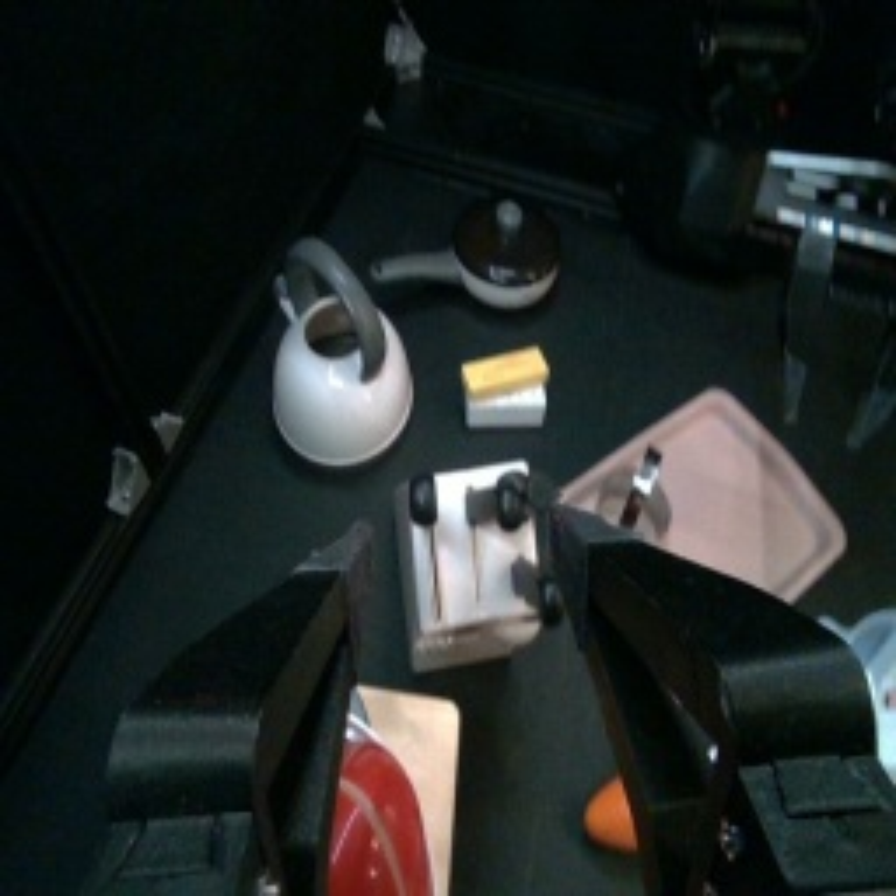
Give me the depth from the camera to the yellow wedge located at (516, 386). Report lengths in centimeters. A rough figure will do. 48 cm
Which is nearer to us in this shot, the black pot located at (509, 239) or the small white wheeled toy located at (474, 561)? the small white wheeled toy
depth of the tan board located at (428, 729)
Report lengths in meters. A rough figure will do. 0.26 m
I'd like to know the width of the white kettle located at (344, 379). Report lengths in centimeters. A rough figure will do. 10 cm
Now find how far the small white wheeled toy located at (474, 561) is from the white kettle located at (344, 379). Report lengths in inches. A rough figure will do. 7 in
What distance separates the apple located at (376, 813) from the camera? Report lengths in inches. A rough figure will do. 7 in
